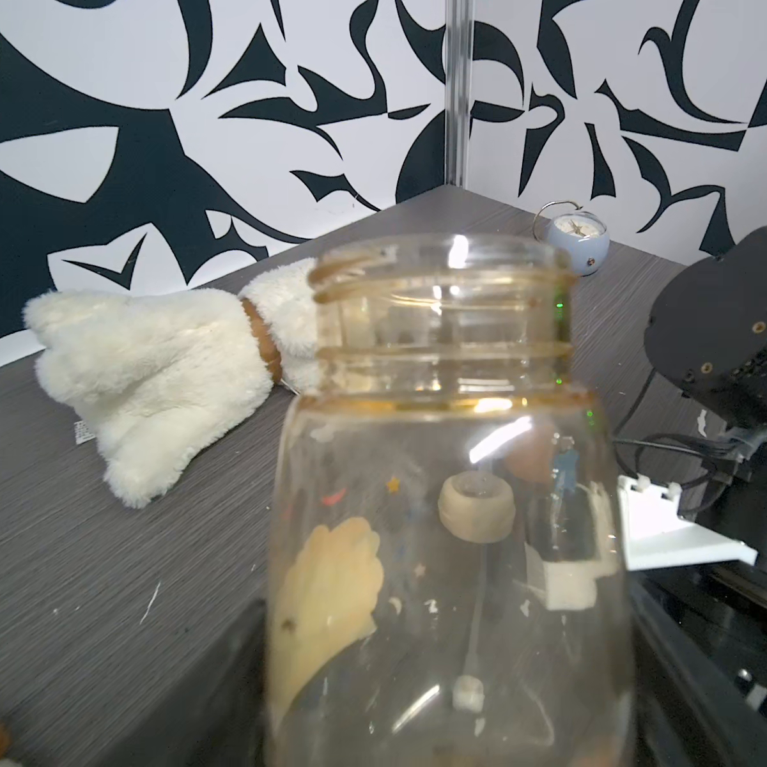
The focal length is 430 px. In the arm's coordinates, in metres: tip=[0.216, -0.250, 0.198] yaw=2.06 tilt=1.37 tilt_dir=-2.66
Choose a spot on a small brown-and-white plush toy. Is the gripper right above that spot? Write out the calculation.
Small brown-and-white plush toy: pixel (165, 369)
Going straight down, the gripper lands: below the image
Error right in the image ≈ -0.199 m
Error up in the image ≈ 0.198 m
Image right, in the arm's axes = (cos(yaw), sin(yaw)) = (cos(2.06), sin(2.06)) = (-0.470, 0.883)
Image up, in the arm's axes = (-sin(yaw), cos(yaw)) = (-0.883, -0.470)
Move = error right · image right + error up · image up = -0.199 · (-0.470, 0.883) + 0.198 · (-0.883, -0.470) = (-0.081, -0.269) m
Goal = tip + move = (0.216, -0.250) + (-0.081, -0.269) = (0.135, -0.519) m
Distance to move = √((-0.081)² + (-0.269)²) = 0.281 m
Lined up (within 0.02 m)? 0.281 ≥ 0.02, so no
